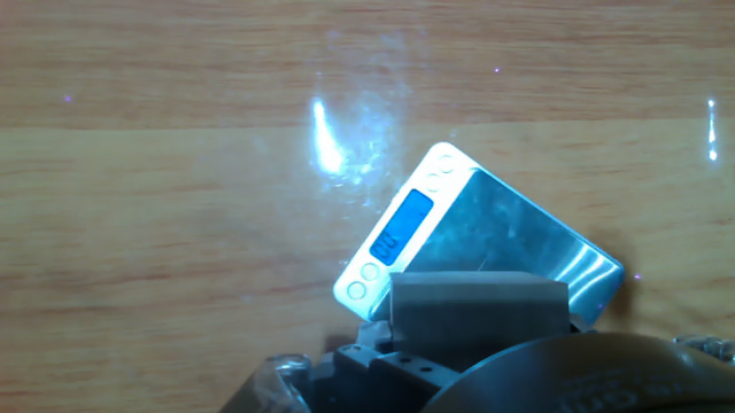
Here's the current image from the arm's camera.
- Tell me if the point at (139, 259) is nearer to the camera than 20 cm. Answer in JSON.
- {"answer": false}
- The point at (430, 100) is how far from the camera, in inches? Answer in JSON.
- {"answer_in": 11.7}
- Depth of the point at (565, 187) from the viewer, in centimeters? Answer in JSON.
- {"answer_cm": 29.7}
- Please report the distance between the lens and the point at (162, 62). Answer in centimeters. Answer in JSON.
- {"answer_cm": 29.5}
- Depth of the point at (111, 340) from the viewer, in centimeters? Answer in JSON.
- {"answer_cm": 29.2}
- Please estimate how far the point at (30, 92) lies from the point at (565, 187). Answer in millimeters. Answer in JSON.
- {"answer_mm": 308}
